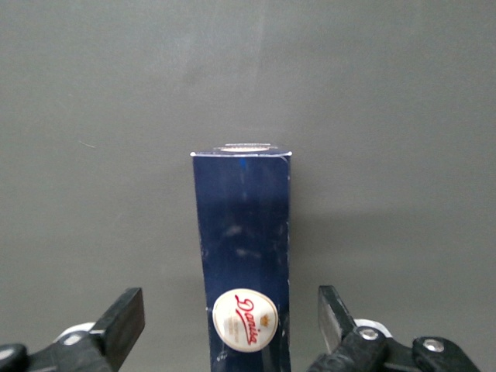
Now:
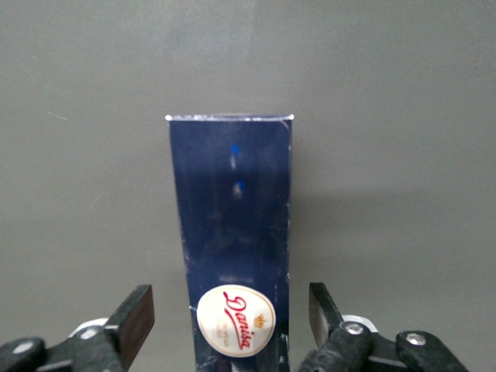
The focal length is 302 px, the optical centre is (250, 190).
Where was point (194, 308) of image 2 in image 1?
[210, 309]
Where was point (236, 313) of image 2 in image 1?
[245, 313]
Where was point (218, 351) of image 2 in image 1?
[229, 346]
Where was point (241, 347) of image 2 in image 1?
[249, 343]
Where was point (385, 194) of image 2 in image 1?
[378, 213]
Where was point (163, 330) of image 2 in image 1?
[174, 339]
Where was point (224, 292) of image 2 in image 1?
[235, 295]
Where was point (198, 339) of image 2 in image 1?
[213, 336]
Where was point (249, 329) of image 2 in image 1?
[256, 327]
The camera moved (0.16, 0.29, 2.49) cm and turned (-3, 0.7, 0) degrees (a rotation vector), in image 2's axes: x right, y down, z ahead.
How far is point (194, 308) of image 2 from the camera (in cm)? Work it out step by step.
Same point in image 1: (210, 309)
Lens distortion: small
Without the rotation = (210, 309) rotated by (3, -0.7, 0) degrees = (207, 291)
Parallax in y = 291 - 308 = -17 px
Pixels from centre = 291 - 190 = 101 px
Depth = (focal length * move down - pixels from centre * move ahead) / parallax = (302 * 0.29 - 101 * 2.49) / (-17) = (87.58 - 251.49) / (-17) = -163.91 / (-17) = 9.6 cm
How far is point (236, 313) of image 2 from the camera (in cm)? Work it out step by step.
Same point in image 1: (245, 313)
Lens distortion: small
Without the rotation = (245, 313) rotated by (3, -0.7, 0) degrees = (241, 295)
Parallax in y = 295 - 313 = -18 px
Pixels from centre = 295 - 190 = 105 px
Depth = (focal length * move down - pixels from centre * move ahead) / parallax = (302 * 0.29 - 105 * 2.49) / (-18) = (87.58 - 261.45) / (-18) = -173.87 / (-18) = 9.7 cm
